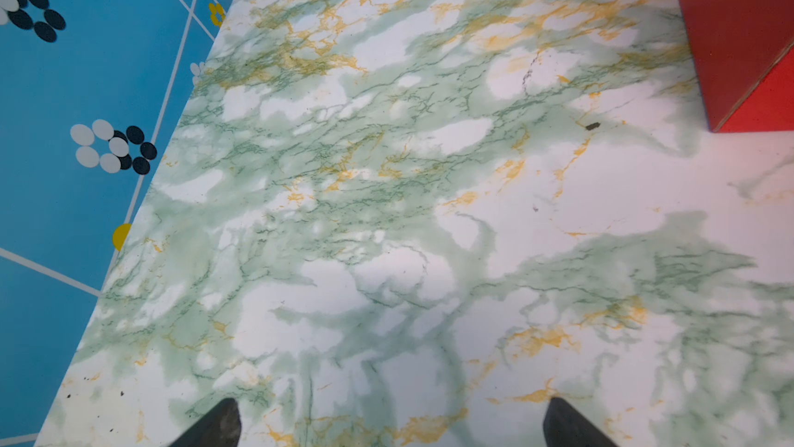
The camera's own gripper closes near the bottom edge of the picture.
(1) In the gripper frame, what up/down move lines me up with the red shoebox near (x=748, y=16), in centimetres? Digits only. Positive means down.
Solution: -10.9
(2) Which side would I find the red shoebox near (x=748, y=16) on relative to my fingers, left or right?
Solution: right
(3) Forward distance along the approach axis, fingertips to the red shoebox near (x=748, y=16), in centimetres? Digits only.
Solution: 10.7
